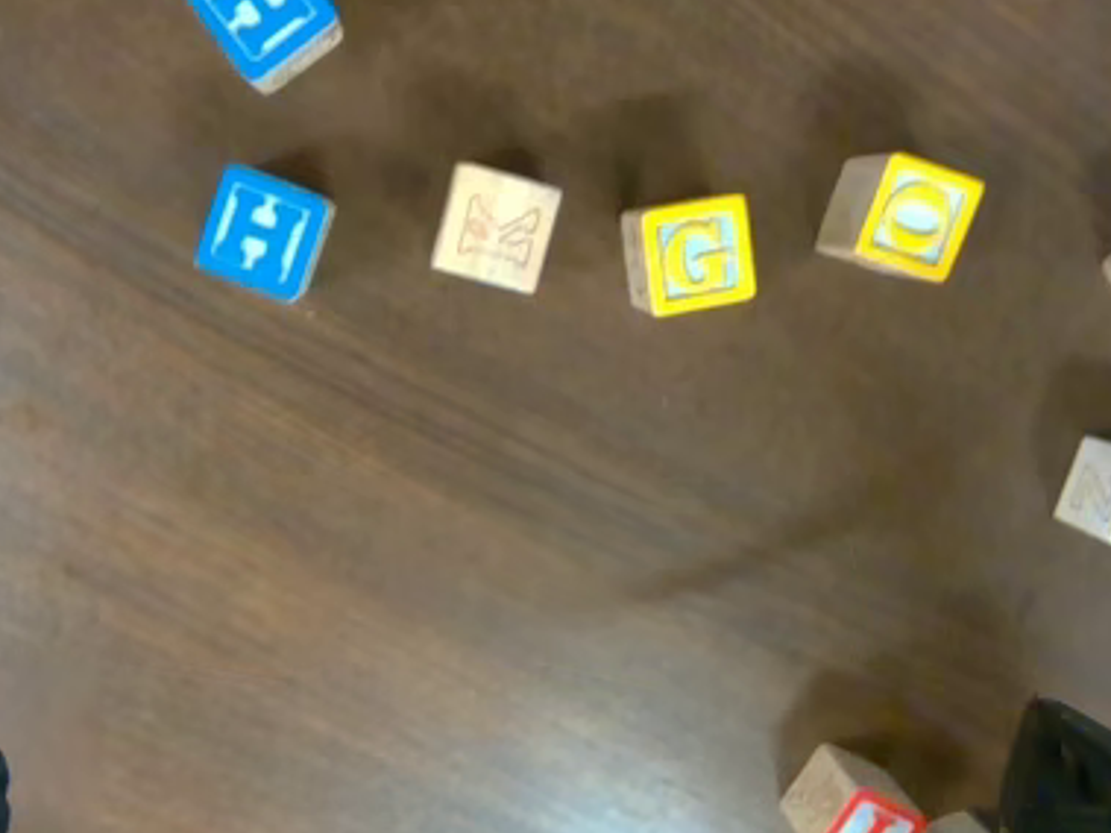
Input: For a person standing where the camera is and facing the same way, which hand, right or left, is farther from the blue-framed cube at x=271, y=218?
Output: right
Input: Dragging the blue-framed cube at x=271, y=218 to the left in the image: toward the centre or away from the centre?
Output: away from the centre
